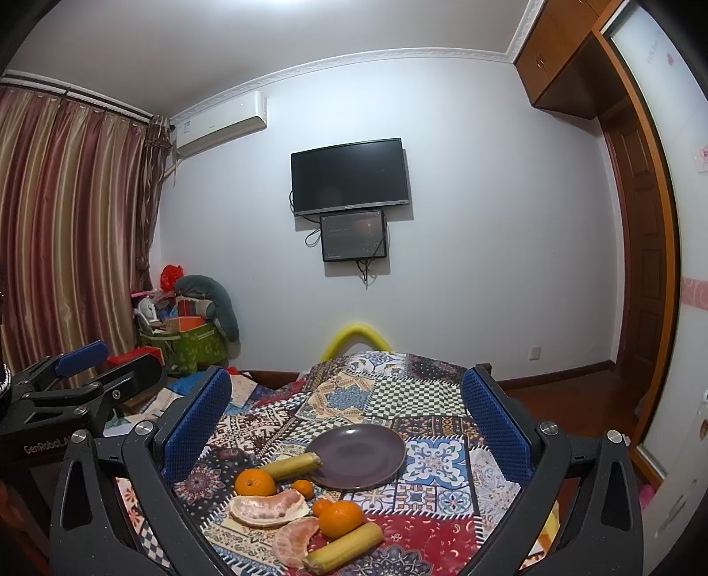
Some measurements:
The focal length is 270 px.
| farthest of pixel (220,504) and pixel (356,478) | pixel (356,478) |
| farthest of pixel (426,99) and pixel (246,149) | pixel (246,149) |
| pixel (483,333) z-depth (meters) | 1.6 |
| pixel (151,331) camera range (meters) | 1.6 |
